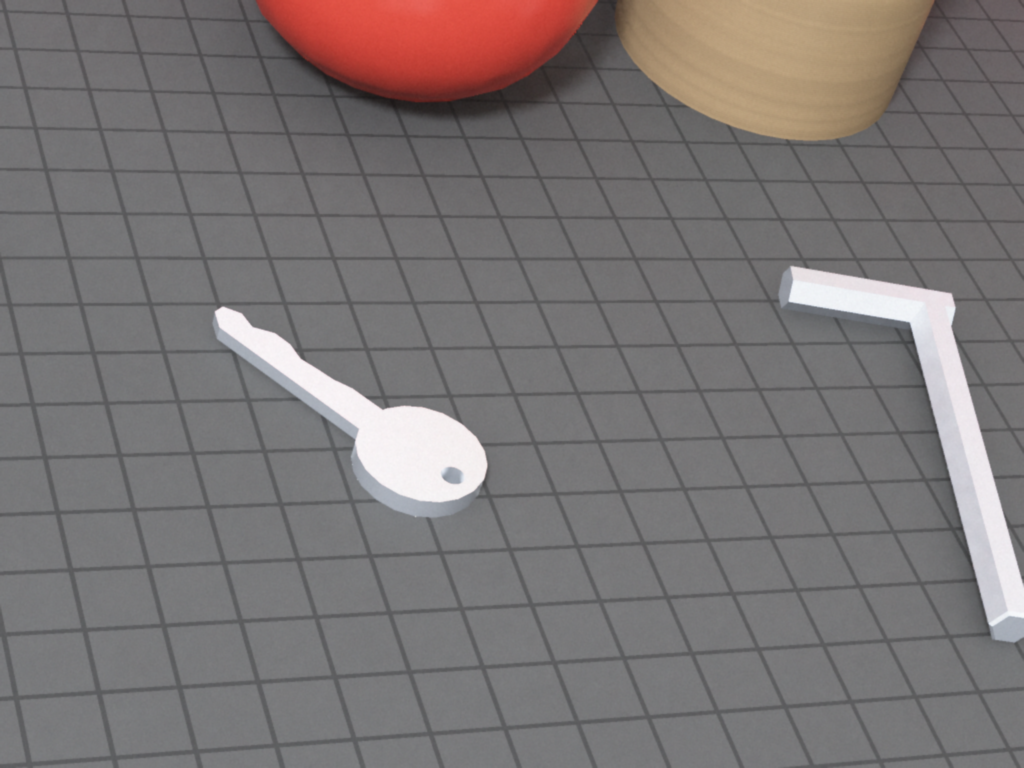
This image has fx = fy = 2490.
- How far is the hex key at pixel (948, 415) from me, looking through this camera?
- 0.433 metres
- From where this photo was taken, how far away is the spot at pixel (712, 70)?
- 0.487 metres
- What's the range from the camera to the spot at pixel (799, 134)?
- 0.494 metres
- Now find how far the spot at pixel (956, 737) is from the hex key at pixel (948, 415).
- 0.070 metres
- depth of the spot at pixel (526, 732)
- 0.362 metres
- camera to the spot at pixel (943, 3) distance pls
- 0.550 metres
